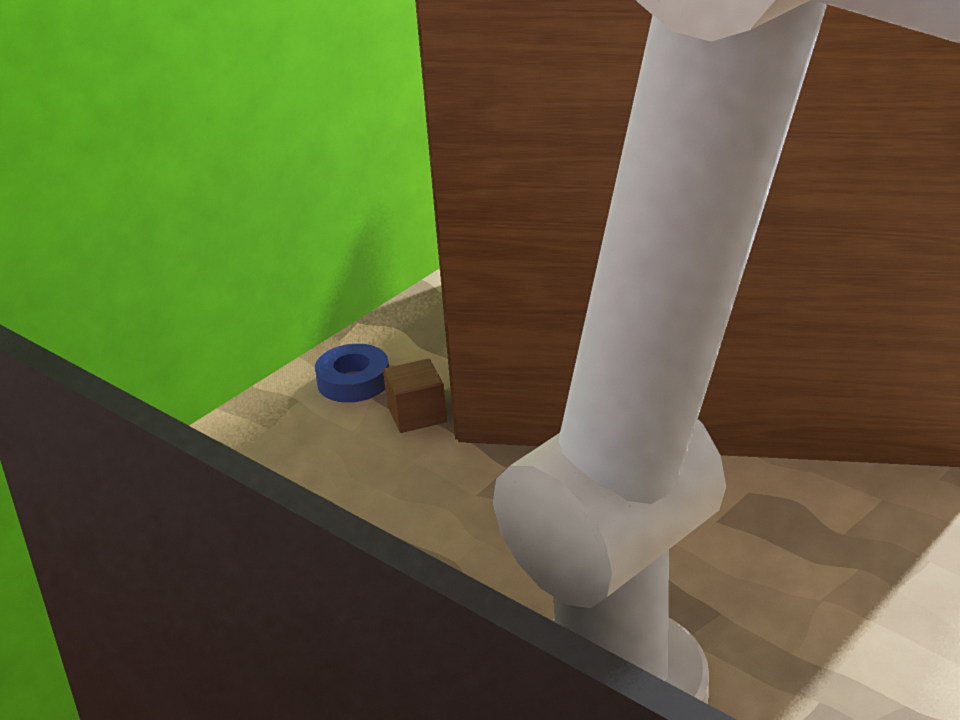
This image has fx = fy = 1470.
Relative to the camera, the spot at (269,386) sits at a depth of 1.3 m.
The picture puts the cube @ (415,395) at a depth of 1.2 m.
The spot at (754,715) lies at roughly 1.0 m from the camera.
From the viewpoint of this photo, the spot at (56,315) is 1.4 m away.
